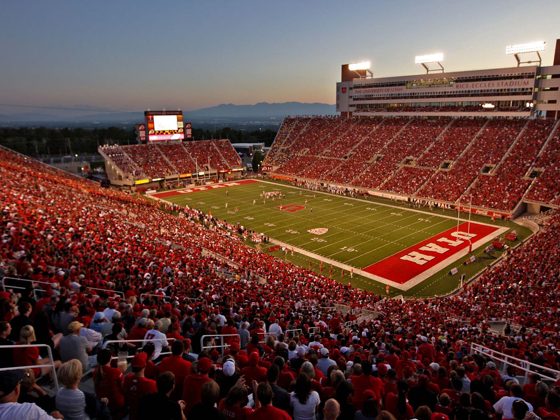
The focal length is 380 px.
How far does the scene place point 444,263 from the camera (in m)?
26.1

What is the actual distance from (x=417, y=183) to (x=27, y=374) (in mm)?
46064

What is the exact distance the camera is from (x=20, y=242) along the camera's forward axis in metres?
12.1

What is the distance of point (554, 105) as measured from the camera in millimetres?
46876

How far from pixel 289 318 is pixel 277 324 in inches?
105

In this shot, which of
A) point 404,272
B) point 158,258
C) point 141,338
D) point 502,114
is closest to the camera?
point 141,338

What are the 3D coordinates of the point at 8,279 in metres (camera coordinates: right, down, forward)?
(-6.29, 1.60, 9.03)

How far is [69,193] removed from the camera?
88.0 ft

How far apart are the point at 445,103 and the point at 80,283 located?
2329 inches

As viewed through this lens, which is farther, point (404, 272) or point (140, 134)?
point (140, 134)

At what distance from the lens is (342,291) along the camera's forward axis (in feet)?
64.9

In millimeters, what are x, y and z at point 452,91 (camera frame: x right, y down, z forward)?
(25591, -17658, 55858)

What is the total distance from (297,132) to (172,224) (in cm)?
4818

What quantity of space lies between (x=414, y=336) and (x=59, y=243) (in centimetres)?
1247

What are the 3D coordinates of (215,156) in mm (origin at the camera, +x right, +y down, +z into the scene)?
(-10808, -9091, 64696)

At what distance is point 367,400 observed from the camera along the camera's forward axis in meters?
3.90

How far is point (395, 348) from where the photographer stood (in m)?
8.78

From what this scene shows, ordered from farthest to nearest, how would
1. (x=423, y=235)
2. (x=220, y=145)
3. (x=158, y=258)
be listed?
(x=220, y=145)
(x=423, y=235)
(x=158, y=258)

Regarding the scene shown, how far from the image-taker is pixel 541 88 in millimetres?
47449

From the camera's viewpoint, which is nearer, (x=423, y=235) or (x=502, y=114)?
(x=423, y=235)

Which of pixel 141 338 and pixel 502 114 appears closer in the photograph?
pixel 141 338

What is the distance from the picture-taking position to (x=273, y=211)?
4051cm

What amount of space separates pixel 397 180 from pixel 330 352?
42583 millimetres
